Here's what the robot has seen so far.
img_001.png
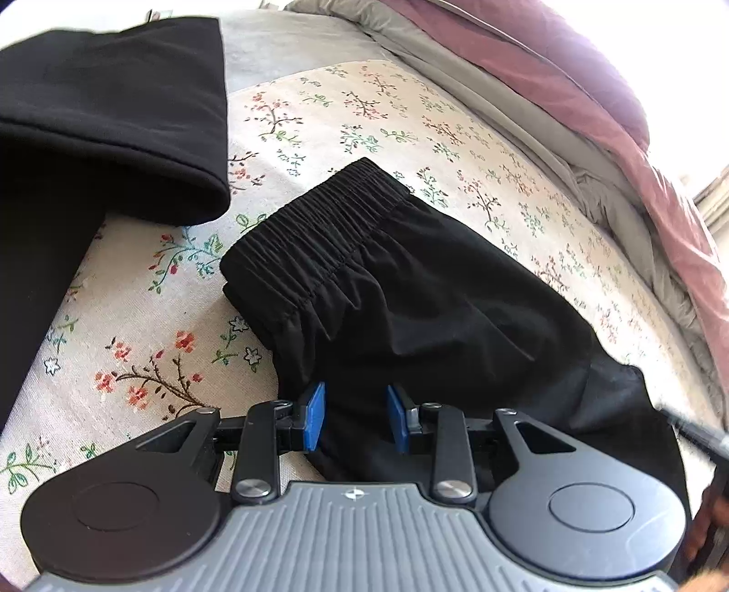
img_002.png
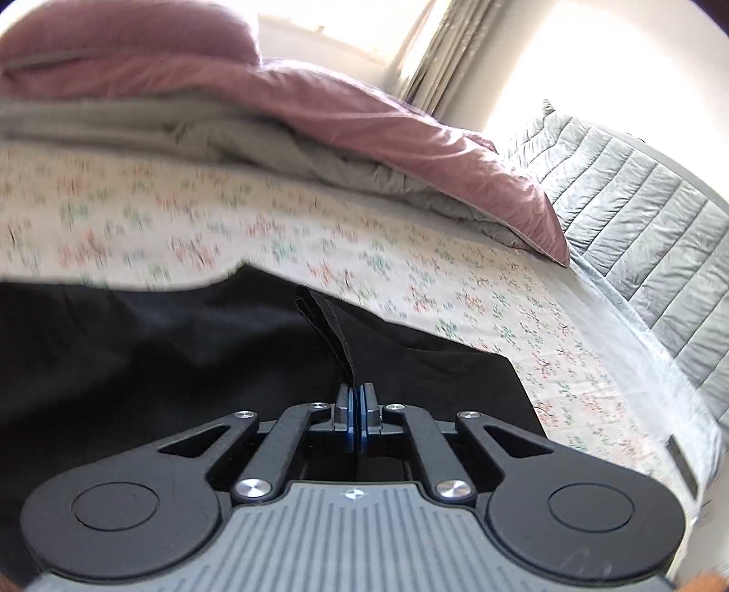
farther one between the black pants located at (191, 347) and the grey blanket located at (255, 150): the grey blanket
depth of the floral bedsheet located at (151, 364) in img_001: 141 millimetres
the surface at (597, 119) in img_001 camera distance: 411 millimetres
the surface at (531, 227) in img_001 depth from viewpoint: 343 millimetres
